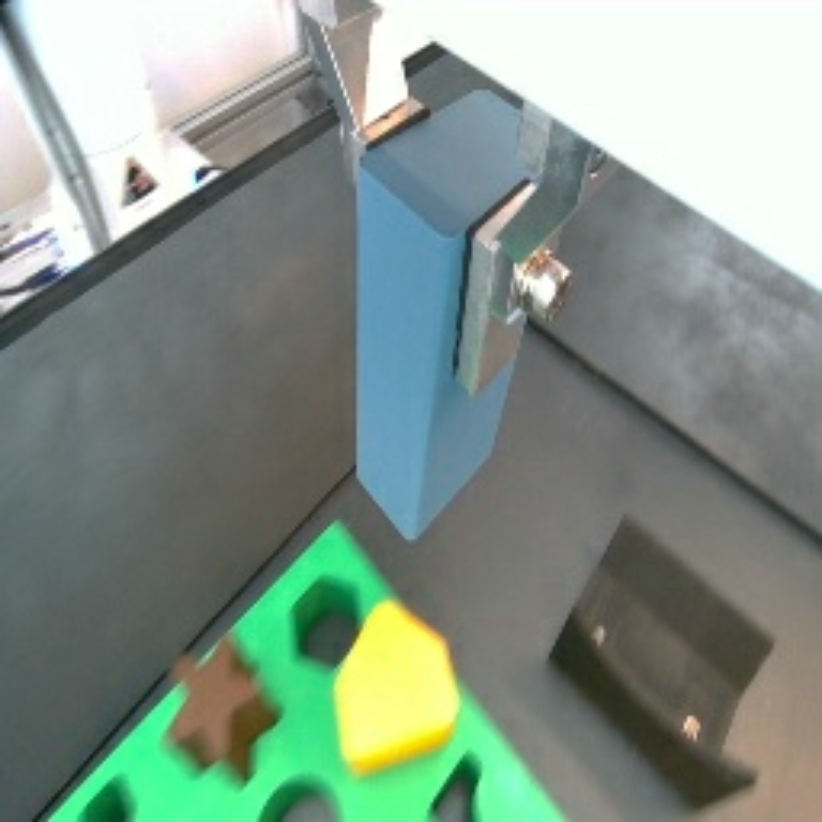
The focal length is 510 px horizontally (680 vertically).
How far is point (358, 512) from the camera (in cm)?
45.6
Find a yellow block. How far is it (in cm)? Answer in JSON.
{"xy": [396, 691], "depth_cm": 28.5}
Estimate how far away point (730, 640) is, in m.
0.374
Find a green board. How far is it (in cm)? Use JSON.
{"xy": [300, 756], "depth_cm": 31.6}
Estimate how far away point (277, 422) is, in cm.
43.2
